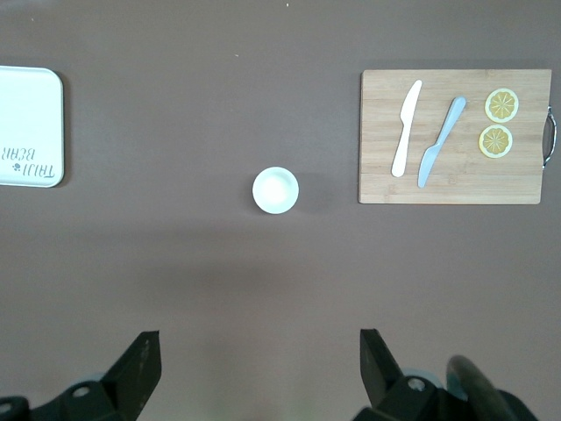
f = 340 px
5.8 inches of clearance, enough for the cutting board @ (465, 177)? -> no
Work out how far the cutting board @ (465, 177) is from the camera's viewpoint. [inches] -> 24.5 inches
